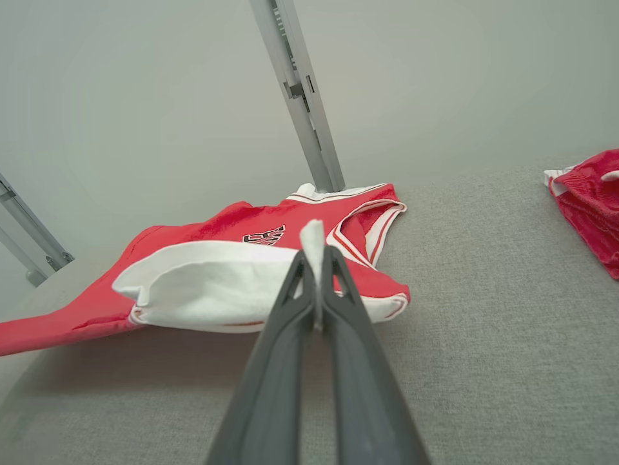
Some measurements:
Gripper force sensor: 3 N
For this photo, is the point at [216, 258] or the spot at pixel [458, 365] closer to the camera?
The point at [216, 258].
ok so the spot at pixel [467, 175] and the spot at pixel [220, 113], which one is further away from the camera in this shot
The spot at pixel [220, 113].
From where the camera sits, does the spot at pixel [540, 222] lie nearer than the spot at pixel [559, 320]?
No.
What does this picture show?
It shows a gripper pinching a red and white garment above a grey surface, with more red cloth off to the right.
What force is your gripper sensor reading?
The gripper force sensor reads 3 N.
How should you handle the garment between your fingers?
Keep a steady pinch on the fabric and move it slowly so it doesn't slip or snag.
From where this photo was taken, how far away is the spot at pixel [539, 162] in inches? No need to be exact.
About 15 in.
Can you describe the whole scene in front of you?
My gripper's two dark fingers are holding up part of a red and white garment that lies on a grey, fabric-like surface. Another piece of red fabric with white parts sits at the right edge of the view. Metal posts stand in the background against a plain, pale backdrop.
